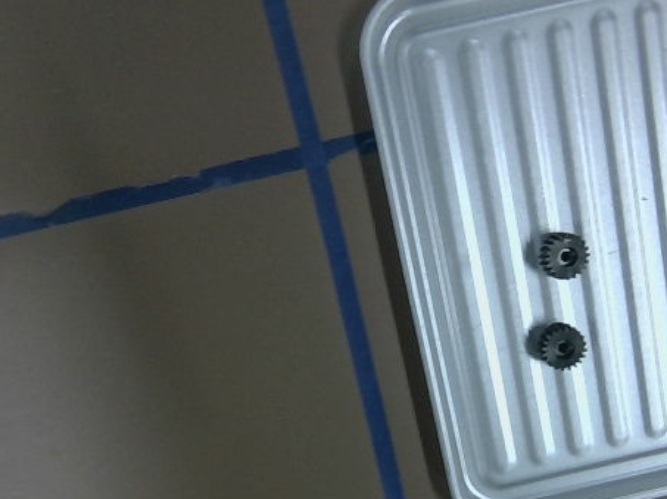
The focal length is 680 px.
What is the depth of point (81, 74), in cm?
29.9
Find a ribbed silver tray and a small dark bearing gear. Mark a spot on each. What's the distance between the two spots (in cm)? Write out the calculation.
Ribbed silver tray: at (642, 119), depth ≈ 31.6 cm
Small dark bearing gear: at (564, 252), depth ≈ 32.5 cm
Gap in the image plane ≈ 6.9 cm
Depth gap = 32.5 - 31.6 = 0.9 cm
Total distance = sqrt(gap in the image plane^2 + depth gap^2) = sqrt(6.9^2 + 0.9^2) = 7.0 cm
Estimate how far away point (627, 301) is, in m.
0.335
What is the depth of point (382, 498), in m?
0.352
